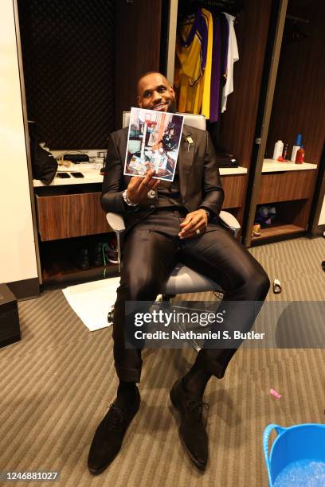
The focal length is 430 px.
Estimate the camera's range to the black dress shoe at [191, 424]. I need it in feet. -> 4.7
Is it the black bag or the printed photograph that's closer to the camera? -> printed photograph
Give me the depth of the black sock at [196, 380]. I need it in feet. -> 4.8
If I'm looking through this camera, how far away is point [220, 348]? I need it in feet. -> 4.6
Please identify which of point [203, 172] and the man in dark suit is nearest the camera. -> man in dark suit
